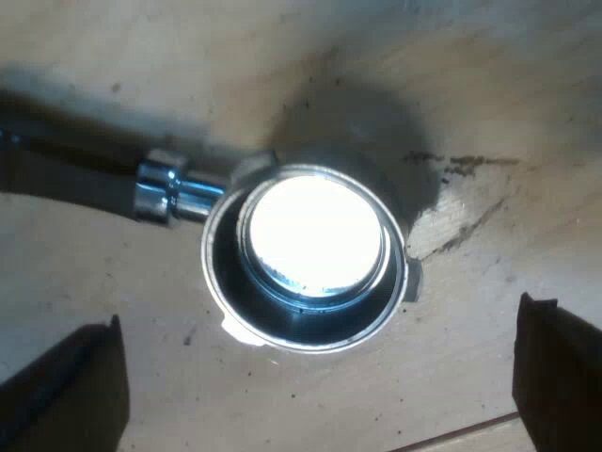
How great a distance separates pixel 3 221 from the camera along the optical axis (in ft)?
0.776

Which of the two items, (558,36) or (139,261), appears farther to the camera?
(139,261)

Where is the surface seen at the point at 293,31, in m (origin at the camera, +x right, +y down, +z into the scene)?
(-0.005, -0.062, 0.175)

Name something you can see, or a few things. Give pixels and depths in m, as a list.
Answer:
- bright basket (309,253): 0.180 m

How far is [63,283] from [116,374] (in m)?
0.155

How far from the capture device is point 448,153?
0.177 metres

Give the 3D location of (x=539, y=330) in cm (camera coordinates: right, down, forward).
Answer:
(4.0, 1.7, 10.1)

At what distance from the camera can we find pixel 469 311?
197mm

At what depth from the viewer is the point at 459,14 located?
161 millimetres

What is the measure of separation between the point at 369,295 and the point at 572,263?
2.56 inches

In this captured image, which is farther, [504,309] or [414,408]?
[414,408]

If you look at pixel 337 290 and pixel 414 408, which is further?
pixel 414 408

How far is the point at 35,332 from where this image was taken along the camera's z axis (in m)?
0.258

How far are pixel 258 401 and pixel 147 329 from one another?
5.5cm

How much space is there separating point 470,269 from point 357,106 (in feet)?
0.214

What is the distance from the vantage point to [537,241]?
181mm

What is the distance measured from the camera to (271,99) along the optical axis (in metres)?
0.185

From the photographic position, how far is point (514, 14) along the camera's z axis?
0.517 feet
